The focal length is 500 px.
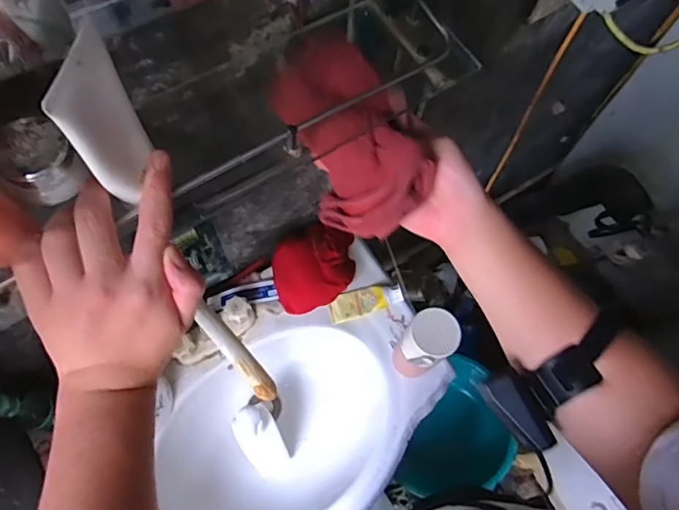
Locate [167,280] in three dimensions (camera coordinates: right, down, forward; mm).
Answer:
(-121, 18, 353)

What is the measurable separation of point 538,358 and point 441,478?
96.2cm

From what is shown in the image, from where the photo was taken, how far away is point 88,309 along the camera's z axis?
0.334 metres

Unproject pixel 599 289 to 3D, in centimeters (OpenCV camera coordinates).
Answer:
(81.9, 10.7, 158.1)

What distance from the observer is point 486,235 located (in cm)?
44.3

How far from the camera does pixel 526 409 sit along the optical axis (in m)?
0.411

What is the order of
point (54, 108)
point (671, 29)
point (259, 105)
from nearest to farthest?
1. point (54, 108)
2. point (259, 105)
3. point (671, 29)

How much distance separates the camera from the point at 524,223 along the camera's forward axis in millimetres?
1611

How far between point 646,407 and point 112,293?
39.8 centimetres

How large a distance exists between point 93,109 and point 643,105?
1.297 meters

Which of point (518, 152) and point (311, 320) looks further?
point (518, 152)

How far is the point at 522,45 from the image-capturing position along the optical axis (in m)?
0.748

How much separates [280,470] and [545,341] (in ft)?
1.835

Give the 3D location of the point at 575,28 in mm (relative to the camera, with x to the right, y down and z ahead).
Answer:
(325, -311, 691)

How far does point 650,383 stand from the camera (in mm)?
386

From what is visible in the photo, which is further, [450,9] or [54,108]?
[450,9]

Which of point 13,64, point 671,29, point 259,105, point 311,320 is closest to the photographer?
point 13,64

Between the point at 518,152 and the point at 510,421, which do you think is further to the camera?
the point at 518,152

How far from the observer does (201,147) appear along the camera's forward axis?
51.3cm

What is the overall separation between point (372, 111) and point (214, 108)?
0.162 meters

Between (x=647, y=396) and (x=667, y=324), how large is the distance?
1.068 m

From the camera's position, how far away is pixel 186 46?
42.5 cm

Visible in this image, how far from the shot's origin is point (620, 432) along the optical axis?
1.270ft
